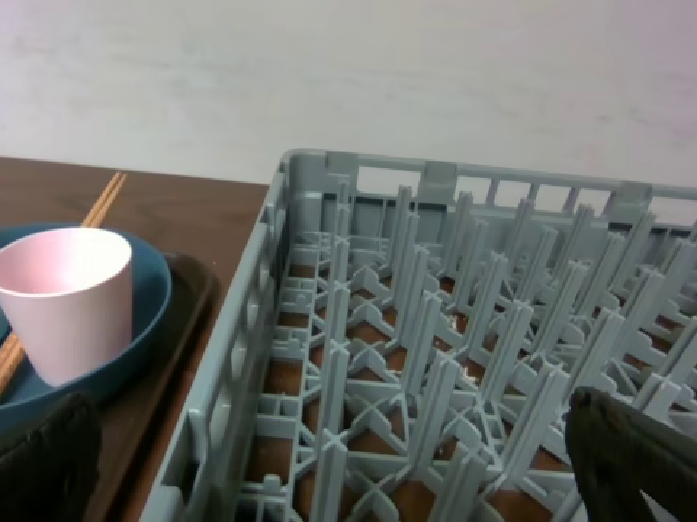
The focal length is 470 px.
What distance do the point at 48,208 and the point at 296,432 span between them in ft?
1.344

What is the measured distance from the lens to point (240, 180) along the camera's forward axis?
0.616 m

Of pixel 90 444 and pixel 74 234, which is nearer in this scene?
pixel 90 444

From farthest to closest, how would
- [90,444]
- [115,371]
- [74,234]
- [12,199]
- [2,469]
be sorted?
[12,199] > [74,234] > [115,371] > [90,444] > [2,469]

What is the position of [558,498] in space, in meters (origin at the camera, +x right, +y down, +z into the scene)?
(0.112, 0.127, 0.257)

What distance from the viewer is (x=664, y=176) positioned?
1.964 ft

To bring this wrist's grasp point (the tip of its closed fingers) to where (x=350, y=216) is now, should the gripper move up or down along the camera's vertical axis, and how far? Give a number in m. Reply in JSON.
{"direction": "up", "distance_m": 0.078}

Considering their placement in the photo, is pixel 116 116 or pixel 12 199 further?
pixel 116 116

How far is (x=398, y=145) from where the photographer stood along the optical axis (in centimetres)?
58.7

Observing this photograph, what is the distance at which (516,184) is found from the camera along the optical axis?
1.697 feet

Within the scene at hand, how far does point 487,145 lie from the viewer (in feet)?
1.919

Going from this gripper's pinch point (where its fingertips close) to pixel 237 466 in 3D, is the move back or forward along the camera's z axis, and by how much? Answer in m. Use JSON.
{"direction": "forward", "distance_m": 0.138}

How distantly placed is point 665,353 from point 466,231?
0.188 meters

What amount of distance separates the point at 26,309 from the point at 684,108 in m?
0.672

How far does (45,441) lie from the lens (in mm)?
76

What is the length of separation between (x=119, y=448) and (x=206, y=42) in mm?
451

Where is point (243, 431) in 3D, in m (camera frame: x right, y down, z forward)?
(-0.056, 0.091, 0.248)

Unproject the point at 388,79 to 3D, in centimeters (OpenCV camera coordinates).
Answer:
(4.6, -21.2, 54.9)

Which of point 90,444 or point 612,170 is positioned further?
point 612,170

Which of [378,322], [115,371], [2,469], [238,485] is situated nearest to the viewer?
[2,469]

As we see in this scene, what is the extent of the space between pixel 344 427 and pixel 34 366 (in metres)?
0.198

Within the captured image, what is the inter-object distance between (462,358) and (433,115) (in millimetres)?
327

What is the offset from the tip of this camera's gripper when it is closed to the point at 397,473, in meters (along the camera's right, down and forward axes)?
(0.032, 0.081, 0.162)

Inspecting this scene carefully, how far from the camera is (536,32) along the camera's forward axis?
1.712ft

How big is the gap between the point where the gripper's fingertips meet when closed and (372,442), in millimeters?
201

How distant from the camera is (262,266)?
297mm

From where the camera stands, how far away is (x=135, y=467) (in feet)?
0.844
